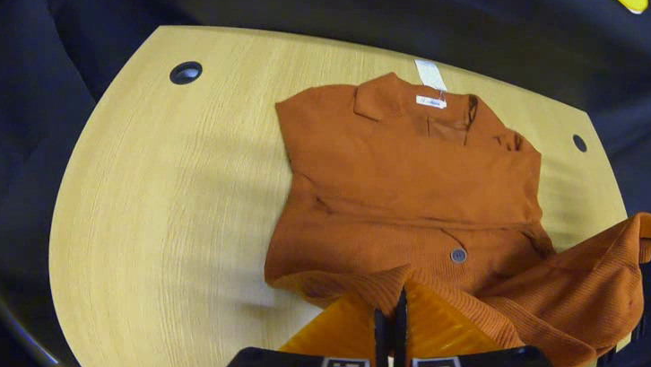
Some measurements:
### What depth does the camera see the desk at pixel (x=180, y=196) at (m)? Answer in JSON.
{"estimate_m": 0.335}

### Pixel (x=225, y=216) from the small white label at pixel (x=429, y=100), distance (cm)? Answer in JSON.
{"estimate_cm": 36.0}

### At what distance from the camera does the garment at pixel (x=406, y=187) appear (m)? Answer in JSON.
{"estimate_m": 0.359}

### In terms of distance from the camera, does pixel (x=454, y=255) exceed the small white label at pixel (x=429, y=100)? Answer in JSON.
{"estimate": false}

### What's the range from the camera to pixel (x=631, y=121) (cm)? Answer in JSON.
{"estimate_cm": 45.8}

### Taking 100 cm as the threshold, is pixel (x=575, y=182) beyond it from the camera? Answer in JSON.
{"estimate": false}

